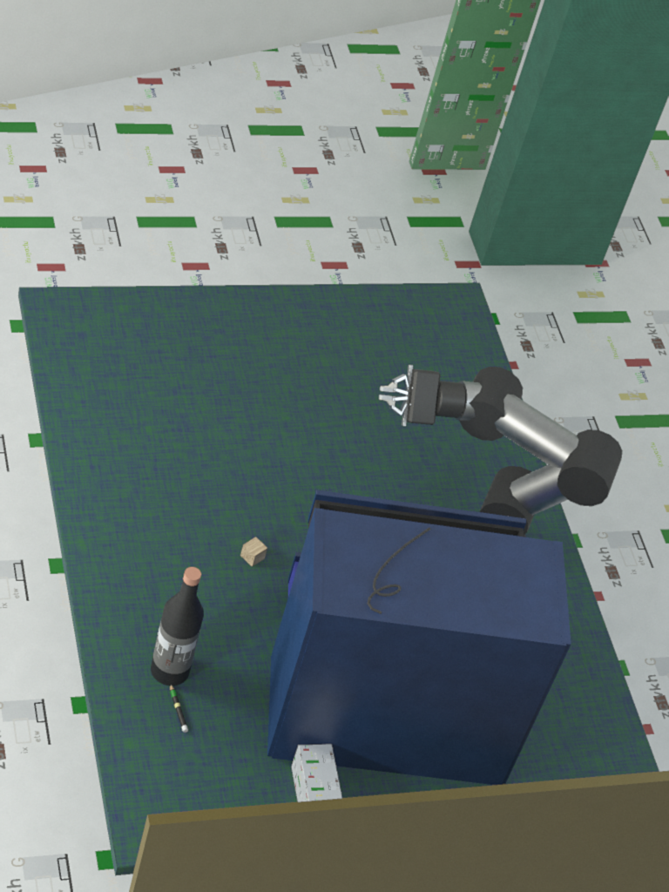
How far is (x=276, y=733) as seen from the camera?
385.9 centimetres

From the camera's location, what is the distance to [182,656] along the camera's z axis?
12.837ft

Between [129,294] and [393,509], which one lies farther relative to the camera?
[129,294]

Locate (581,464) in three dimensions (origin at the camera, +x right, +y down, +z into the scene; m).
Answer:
(0.483, 0.037, 4.058)

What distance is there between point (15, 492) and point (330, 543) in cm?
153.6

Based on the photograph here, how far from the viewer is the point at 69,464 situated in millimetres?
4301

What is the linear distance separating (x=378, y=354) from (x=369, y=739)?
1.127 meters

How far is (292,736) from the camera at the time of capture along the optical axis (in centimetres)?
386.1

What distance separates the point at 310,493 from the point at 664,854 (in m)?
1.081

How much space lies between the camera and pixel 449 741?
3869 millimetres

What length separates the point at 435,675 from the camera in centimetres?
371.6

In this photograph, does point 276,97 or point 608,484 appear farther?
point 276,97

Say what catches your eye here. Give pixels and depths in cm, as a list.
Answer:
- cube (253, 551): 419.7 cm
- box (315, 773): 382.2 cm

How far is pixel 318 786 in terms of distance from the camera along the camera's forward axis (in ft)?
12.484

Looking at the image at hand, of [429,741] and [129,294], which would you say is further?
[129,294]

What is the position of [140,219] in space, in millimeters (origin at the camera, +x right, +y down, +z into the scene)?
(-539, -628, 5767)

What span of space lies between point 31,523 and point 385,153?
1.825m

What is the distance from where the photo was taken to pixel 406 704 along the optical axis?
3.782 meters
